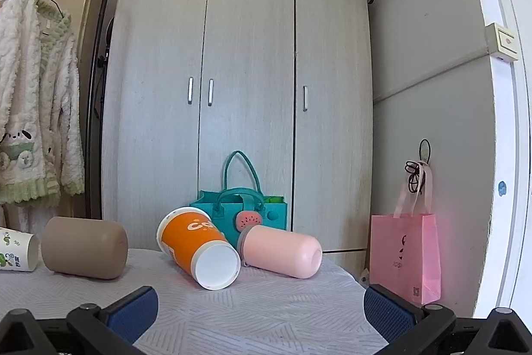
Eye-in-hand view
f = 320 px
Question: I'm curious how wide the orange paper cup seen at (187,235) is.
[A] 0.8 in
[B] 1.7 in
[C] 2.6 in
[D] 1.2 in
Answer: [C]

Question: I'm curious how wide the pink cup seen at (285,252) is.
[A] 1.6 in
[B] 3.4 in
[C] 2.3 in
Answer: [C]

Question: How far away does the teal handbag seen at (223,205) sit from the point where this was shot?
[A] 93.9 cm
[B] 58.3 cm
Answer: [A]

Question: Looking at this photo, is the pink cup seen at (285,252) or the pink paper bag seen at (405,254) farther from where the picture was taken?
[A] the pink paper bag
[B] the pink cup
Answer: [A]

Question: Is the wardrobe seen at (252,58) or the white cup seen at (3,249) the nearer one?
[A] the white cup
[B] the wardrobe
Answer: [A]

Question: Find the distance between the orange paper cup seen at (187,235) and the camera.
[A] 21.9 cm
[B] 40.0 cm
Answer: [B]

